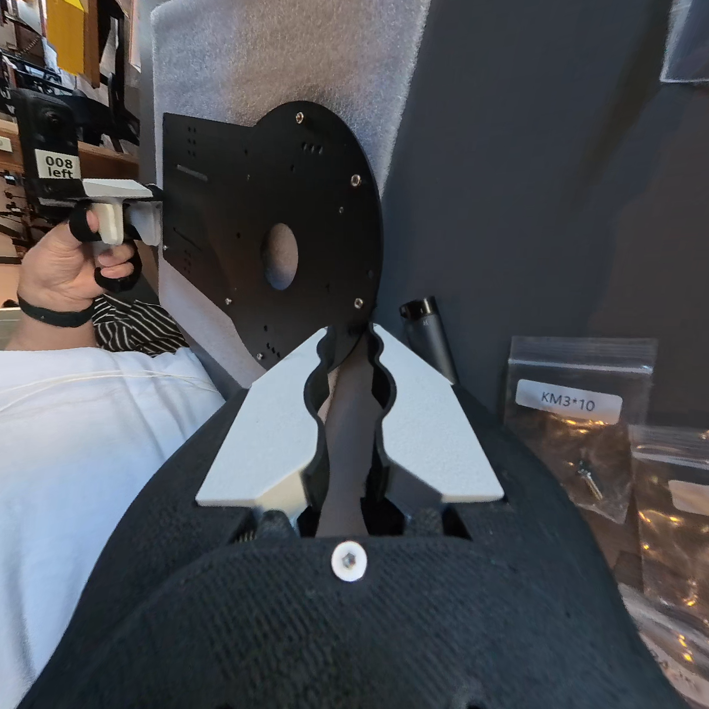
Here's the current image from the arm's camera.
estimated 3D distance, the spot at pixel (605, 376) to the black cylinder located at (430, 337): 61 millimetres
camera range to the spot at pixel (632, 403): 96 millimetres
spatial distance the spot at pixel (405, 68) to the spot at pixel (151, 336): 1679 millimetres
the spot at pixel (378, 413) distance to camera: 169 millimetres
